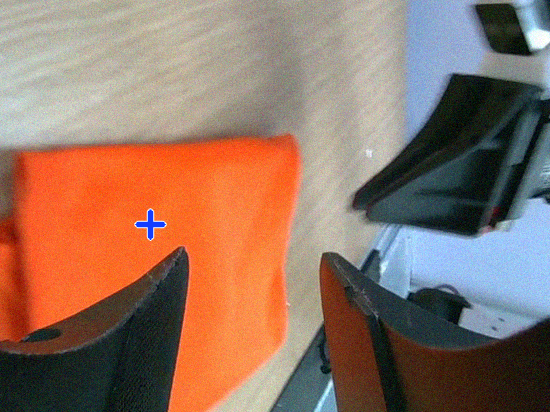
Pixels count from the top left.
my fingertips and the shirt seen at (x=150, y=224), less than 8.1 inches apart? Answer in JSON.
{"estimate": true}

